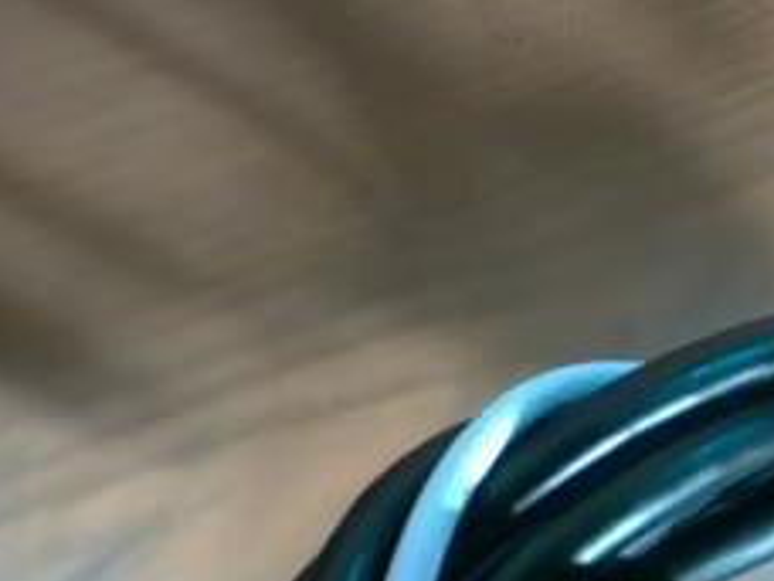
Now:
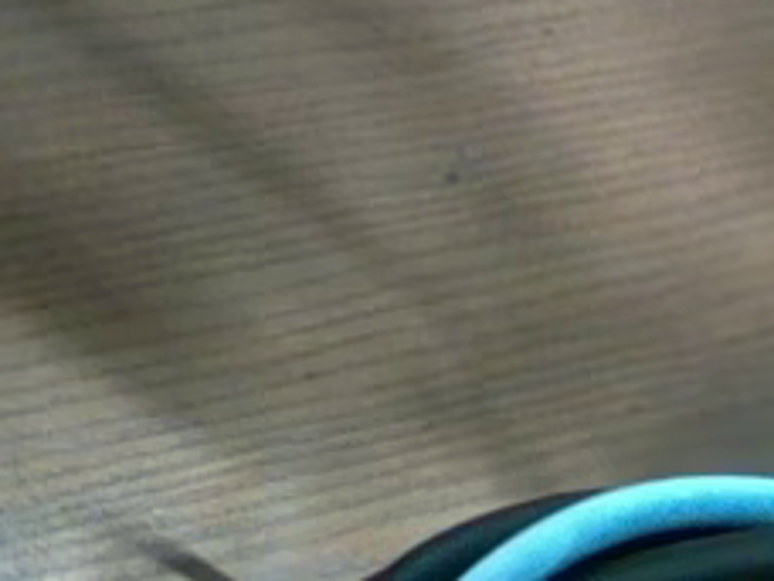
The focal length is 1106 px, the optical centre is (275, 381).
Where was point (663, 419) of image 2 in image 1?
[366, 211]
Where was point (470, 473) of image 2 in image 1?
[152, 286]
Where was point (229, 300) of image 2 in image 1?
out of view
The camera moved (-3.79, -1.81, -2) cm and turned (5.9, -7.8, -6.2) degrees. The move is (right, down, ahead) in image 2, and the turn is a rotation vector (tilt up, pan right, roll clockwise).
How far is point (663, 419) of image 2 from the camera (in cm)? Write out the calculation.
In image 1: (366, 211)
Lens distortion: small
Without the rotation = (366, 211) rotated by (-5.9, 7.8, 6.2) degrees = (530, 343)
Disparity in x = 530 − 663 = -133 px
Pixels from centre = 530 − 275 = 255 px
Depth = (focal length × move right − pixels from centre × move ahead) ÷ disparity = (1106 × (-3.79) − 255 × (-2)) ÷ (-133) = (-4191.74 − (-510)) ÷ (-133) = -3681.74 ÷ (-133) = 27.7 cm
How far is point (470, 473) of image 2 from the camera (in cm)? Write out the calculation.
In image 1: (152, 286)
Lens distortion: small
Without the rotation = (152, 286) rotated by (-5.9, 7.8, 6.2) degrees = (308, 396)
Disparity in x = 308 − 470 = -162 px
Pixels from centre = 308 − 275 = 33 px
Depth = (focal length × move right − pixels from centre × move ahead) ÷ disparity = (1106 × (-3.79) − 33 × (-2)) ÷ (-162) = (-4191.74 − (-66)) ÷ (-162) = -4125.74 ÷ (-162) = 25.5 cm
